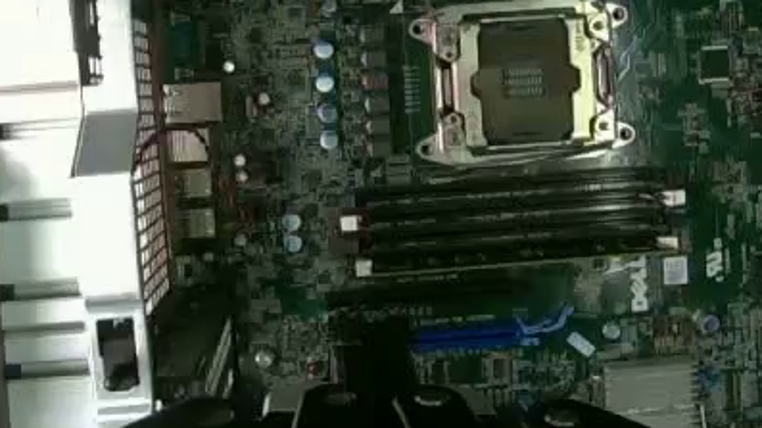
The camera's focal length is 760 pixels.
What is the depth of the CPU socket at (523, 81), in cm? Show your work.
True size ≈ 8.2 cm
Opposite edges: (434, 87), (611, 76)
Size in pixels = √((611 − 434)² + (87 − 76)²) = 177 px
Depth = focal length × true size / size in pixels = 760 × 8.2 / 177 = 35.2 cm
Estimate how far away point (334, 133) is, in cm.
34.6
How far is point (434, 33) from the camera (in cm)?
34.7
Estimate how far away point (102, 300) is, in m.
0.202
